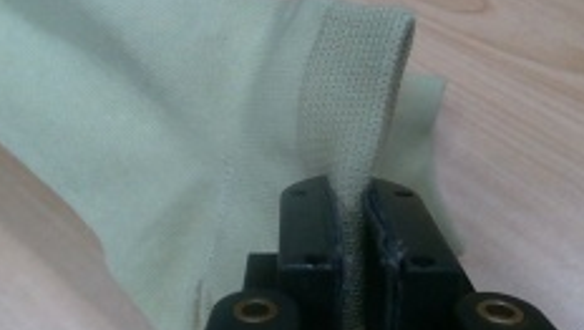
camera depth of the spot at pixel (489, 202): 193 mm
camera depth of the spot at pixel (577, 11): 222 mm
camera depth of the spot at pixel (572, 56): 214 mm
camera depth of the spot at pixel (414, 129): 202 mm
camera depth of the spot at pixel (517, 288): 181 mm
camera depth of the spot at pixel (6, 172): 208 mm
